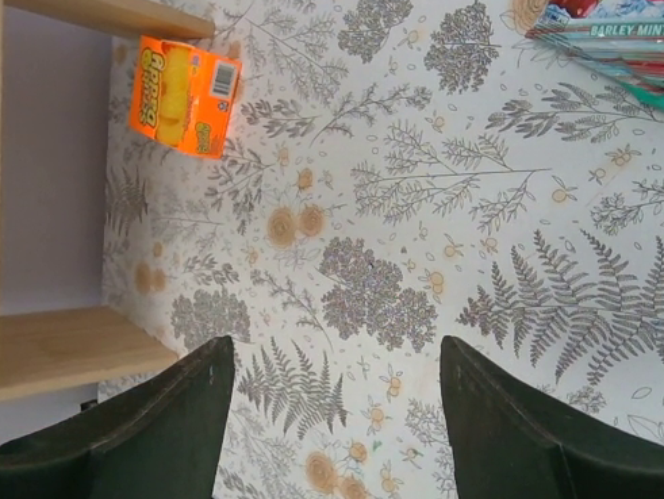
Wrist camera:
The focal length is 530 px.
Which is further into the scene, the surface at (x=371, y=463) or the surface at (x=98, y=395)? surface at (x=98, y=395)
Which is further into the scene, the surface at (x=575, y=488) or the surface at (x=221, y=384)? surface at (x=221, y=384)
Which is further into the scene, the surface at (x=605, y=118) or the surface at (x=54, y=177)? surface at (x=54, y=177)
Judging from the image, how far is the surface at (x=221, y=384) from the surface at (x=54, y=177)? (in millimeters) 710
